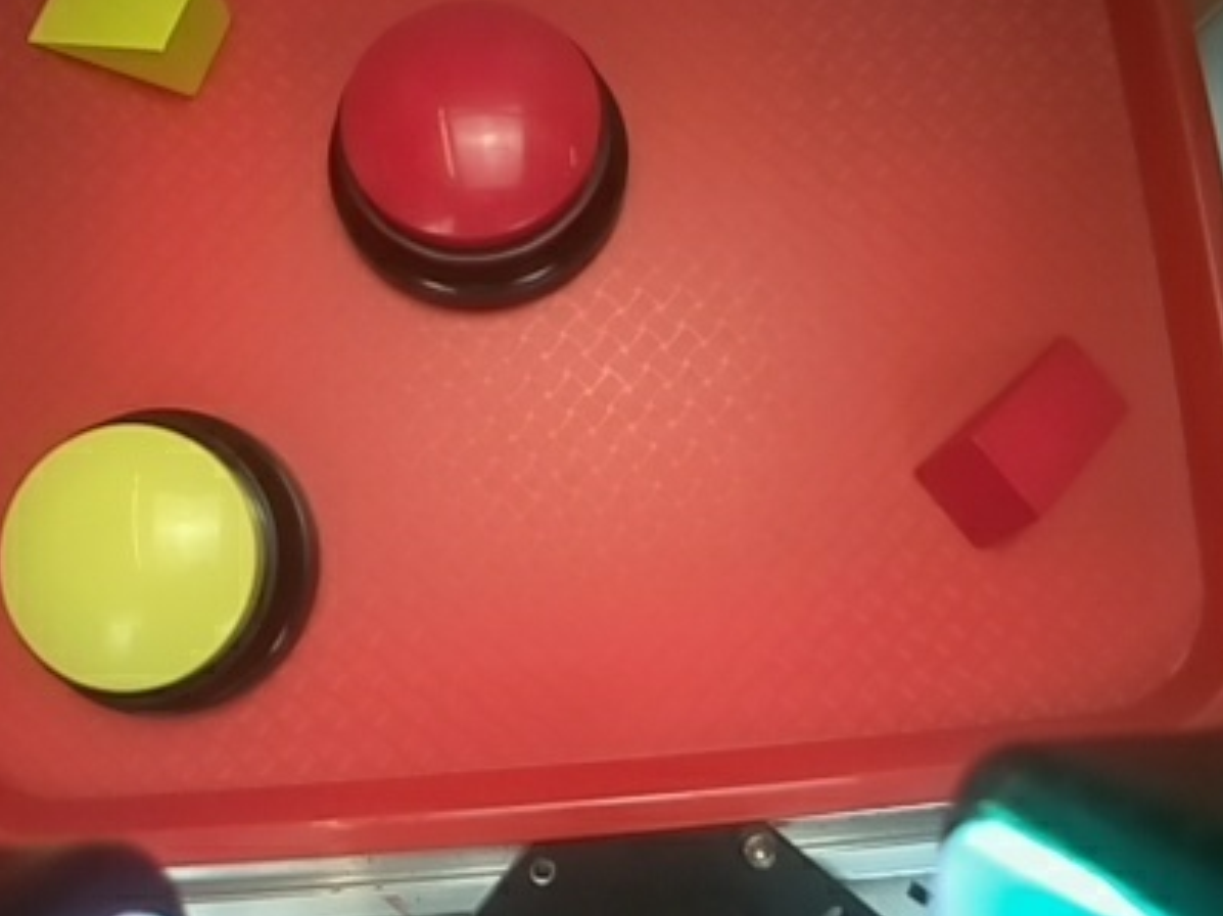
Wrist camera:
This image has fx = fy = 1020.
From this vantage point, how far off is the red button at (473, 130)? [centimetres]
29.8
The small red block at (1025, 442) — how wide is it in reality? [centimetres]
3.7
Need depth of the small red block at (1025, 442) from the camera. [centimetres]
31.2
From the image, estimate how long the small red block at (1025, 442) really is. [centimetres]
6.8
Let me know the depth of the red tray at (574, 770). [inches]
12.4
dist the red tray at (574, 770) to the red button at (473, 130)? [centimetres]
19.7
